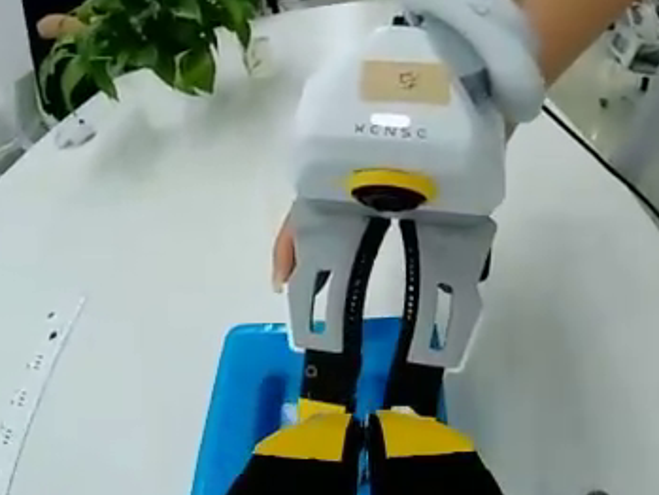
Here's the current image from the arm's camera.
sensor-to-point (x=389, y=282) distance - 0.309 m.
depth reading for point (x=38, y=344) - 0.310 m.
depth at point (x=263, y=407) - 0.239 m.
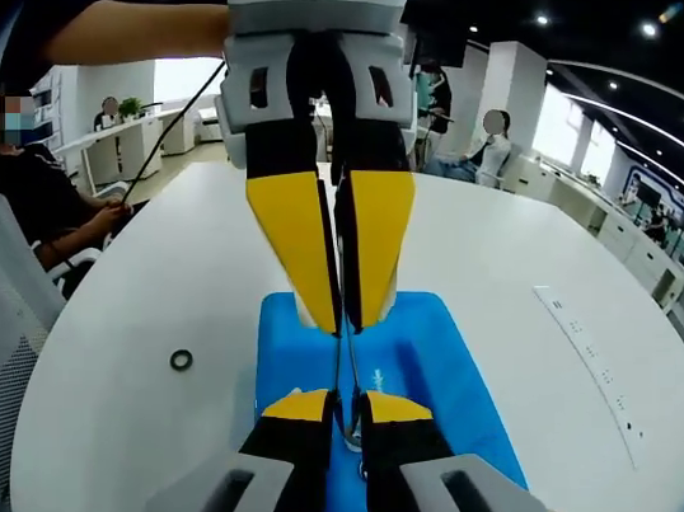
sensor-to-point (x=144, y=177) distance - 2.480 m.
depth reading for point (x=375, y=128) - 0.085 m.
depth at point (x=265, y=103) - 0.082 m.
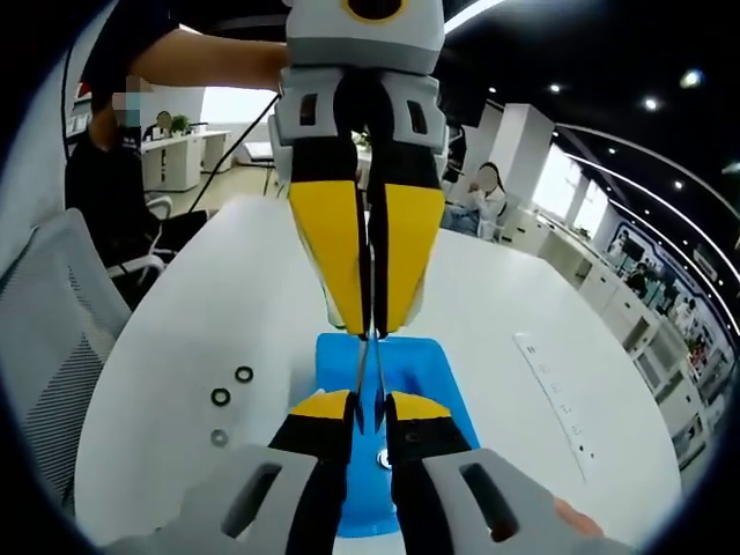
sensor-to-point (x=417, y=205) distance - 0.077 m.
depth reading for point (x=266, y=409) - 0.182 m.
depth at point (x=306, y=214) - 0.070 m.
